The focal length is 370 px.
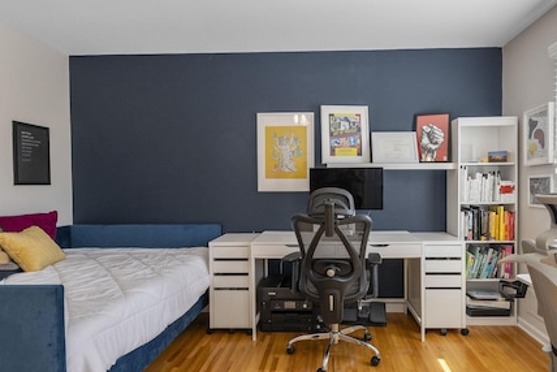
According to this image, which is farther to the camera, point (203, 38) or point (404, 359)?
point (203, 38)

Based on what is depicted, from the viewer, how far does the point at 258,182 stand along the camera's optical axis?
3.65m

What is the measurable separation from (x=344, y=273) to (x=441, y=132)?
1.80 meters

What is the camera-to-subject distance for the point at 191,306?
2.85 metres

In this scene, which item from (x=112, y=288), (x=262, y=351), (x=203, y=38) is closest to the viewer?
(x=112, y=288)

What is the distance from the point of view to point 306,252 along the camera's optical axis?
248cm

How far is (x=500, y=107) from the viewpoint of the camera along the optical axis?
3389 millimetres

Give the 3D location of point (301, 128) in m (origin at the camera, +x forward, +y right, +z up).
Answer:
(3.58, 0.24, 0.56)

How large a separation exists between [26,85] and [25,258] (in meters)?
1.64

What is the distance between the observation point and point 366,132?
11.4 ft

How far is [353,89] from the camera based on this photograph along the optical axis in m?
3.55

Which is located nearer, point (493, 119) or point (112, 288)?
point (112, 288)

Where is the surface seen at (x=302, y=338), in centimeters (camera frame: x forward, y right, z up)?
(263, 18, -111)

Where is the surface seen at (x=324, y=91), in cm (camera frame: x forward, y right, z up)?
(358, 47, 92)

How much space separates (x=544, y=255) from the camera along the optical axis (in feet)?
3.29

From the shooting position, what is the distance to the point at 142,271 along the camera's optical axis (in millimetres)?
2745

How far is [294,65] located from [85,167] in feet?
7.73

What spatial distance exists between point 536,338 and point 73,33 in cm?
462

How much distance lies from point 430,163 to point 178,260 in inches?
91.5

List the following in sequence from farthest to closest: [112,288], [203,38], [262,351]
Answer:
[203,38] → [262,351] → [112,288]

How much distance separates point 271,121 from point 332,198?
1322 millimetres

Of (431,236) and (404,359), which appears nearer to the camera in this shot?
(404,359)

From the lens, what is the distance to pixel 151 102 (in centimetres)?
384
